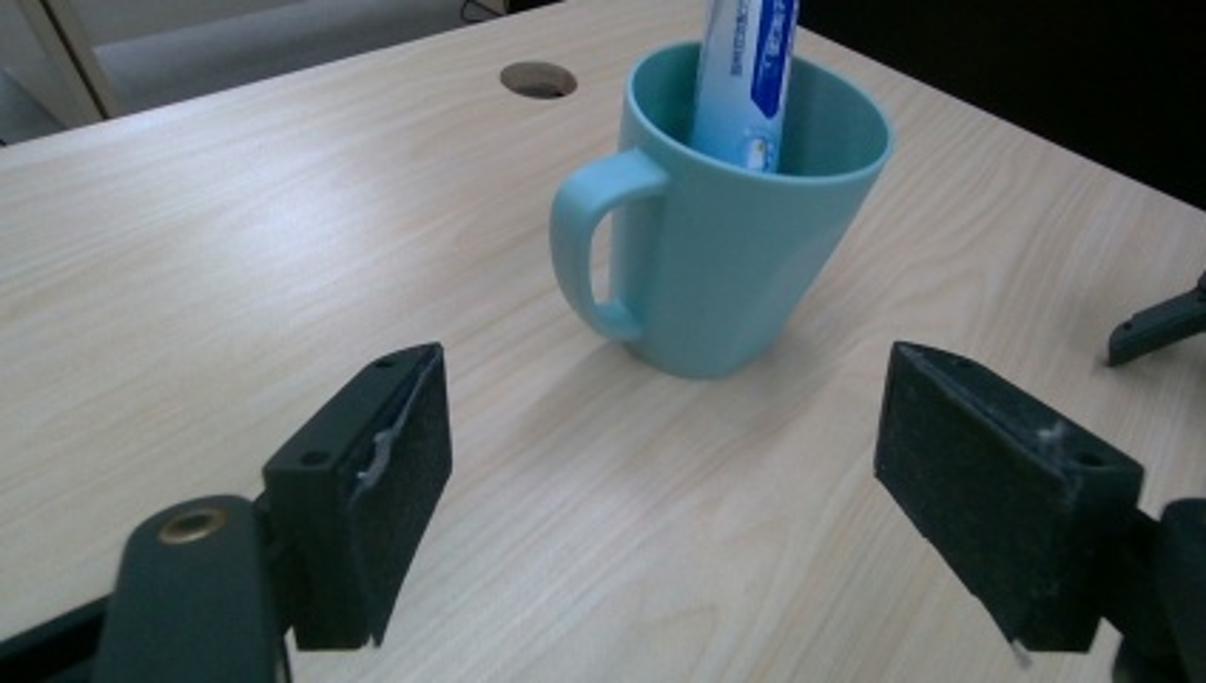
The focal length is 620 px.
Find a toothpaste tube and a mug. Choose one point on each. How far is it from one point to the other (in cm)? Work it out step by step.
Toothpaste tube: pixel (721, 115), depth ≈ 19.4 cm
Mug: pixel (726, 231), depth ≈ 18.3 cm
Offset across the image ≈ 3.9 cm
Depth offset = 19.4 − 18.3 = 1.1 cm
Total distance = √(offset across the image² + depth offset²) = √(3.9² + 1.1²) = 4.1 cm
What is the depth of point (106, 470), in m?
0.190
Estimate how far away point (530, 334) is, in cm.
25.0
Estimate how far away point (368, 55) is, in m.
0.384
